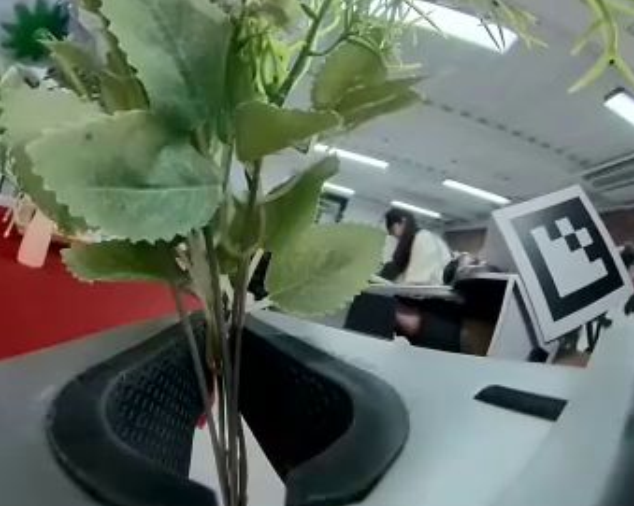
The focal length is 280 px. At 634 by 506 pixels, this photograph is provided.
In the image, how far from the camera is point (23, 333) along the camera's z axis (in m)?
0.251

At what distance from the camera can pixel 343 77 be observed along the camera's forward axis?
0.327 feet

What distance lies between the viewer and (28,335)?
0.257m

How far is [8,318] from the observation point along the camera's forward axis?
0.250 metres

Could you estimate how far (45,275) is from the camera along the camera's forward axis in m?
0.403

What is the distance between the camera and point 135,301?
1.753 ft

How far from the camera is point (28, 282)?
345 mm
